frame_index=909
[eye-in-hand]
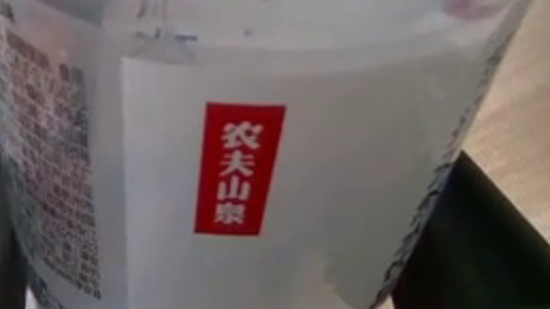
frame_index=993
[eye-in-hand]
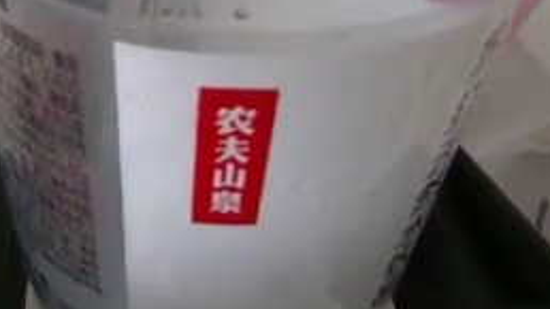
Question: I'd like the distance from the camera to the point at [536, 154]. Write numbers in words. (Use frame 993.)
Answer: Two hundred forty millimetres.

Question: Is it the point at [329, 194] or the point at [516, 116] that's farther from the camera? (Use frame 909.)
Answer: The point at [516, 116].

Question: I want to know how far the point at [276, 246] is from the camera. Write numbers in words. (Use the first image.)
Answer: Seventy-six millimetres.

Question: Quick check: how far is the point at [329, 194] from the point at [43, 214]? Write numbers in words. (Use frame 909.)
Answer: Thirty-two millimetres.

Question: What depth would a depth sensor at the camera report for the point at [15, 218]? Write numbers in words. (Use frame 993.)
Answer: Eighty-six millimetres.

